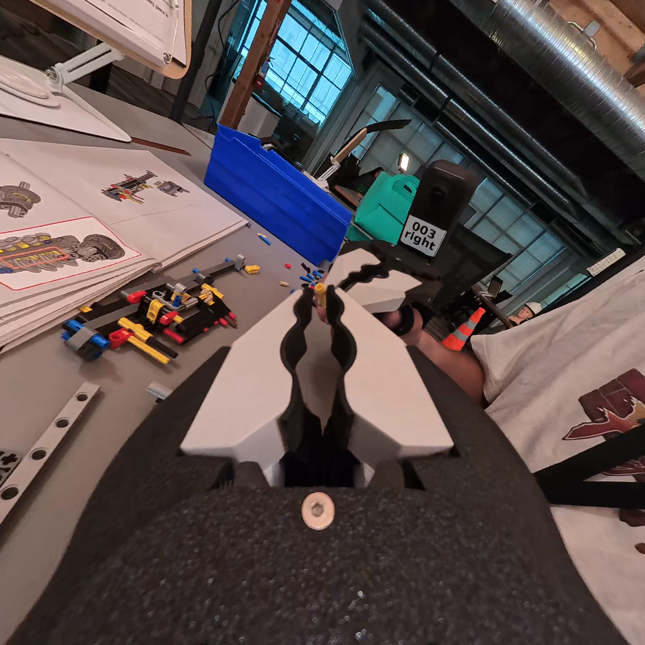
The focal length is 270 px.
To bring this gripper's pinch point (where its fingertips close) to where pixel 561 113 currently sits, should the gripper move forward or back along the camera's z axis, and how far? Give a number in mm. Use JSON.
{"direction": "forward", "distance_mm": 3461}

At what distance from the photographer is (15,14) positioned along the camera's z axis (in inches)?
91.96

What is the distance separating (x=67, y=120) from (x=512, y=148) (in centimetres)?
630.2

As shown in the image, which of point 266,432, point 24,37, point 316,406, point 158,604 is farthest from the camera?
point 24,37

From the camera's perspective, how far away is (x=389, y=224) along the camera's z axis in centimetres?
134.3

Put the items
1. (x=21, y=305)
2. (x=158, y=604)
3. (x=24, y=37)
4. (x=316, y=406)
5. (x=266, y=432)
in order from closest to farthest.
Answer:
(x=158, y=604)
(x=266, y=432)
(x=21, y=305)
(x=316, y=406)
(x=24, y=37)

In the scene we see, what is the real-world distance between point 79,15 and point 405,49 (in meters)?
6.607

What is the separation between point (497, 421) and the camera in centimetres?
31.8

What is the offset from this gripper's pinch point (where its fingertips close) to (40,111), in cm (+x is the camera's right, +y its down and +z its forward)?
(-35.7, -25.2, 18.9)

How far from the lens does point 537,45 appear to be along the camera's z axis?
255.8 centimetres

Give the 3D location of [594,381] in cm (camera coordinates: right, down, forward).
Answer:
(25.7, 5.5, 25.5)

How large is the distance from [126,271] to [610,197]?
6129mm

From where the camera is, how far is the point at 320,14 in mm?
4522

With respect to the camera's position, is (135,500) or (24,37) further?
(24,37)

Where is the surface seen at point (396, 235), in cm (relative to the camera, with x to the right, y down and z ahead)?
(37.5, -43.7, 136.2)

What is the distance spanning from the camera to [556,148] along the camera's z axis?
162.82 inches

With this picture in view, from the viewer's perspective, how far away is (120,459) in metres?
0.062

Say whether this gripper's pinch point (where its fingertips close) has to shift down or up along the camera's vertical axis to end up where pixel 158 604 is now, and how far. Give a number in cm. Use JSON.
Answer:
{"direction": "down", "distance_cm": 5.6}

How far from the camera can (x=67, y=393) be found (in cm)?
15.4

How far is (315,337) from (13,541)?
0.929ft

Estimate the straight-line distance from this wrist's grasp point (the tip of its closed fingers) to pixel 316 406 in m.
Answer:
0.149

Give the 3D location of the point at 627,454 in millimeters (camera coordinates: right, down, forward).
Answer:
(221, 96, 196)

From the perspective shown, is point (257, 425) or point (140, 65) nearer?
point (257, 425)

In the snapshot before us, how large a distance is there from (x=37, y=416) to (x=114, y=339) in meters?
0.060

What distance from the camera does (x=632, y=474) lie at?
19.2cm

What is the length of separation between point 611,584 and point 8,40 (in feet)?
12.568

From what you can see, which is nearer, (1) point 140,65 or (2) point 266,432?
(2) point 266,432
